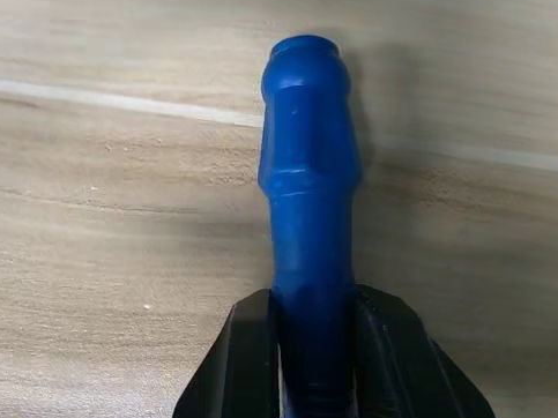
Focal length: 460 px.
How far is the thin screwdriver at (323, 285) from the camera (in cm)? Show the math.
Physical span ~ 1.6 cm
Endpoints: (273, 285), (354, 285)
Span in pixels = 354 - 273 = 81 px
Depth = focal length * physical span / span in pixels = 460 * 1.6 / 81 = 9.1 cm
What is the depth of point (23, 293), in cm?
11.0
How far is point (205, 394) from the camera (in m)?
0.07
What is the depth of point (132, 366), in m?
0.11
